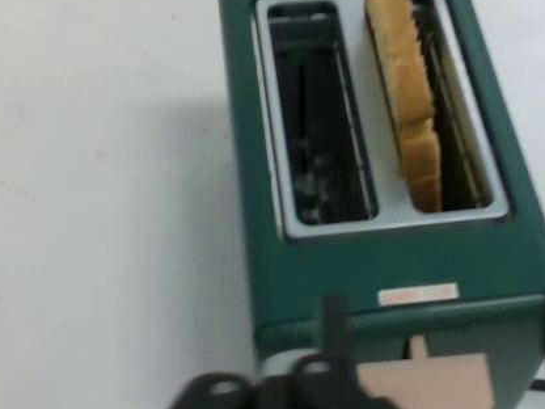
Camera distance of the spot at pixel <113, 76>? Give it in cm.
58.7 centimeters.
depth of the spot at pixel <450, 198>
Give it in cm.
37.6 centimeters.
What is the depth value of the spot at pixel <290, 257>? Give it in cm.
31.3 centimeters.
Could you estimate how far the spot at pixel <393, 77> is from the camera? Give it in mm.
316 millimeters.
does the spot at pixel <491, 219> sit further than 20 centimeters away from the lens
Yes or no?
Yes.
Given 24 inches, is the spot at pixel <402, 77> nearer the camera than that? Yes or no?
Yes.
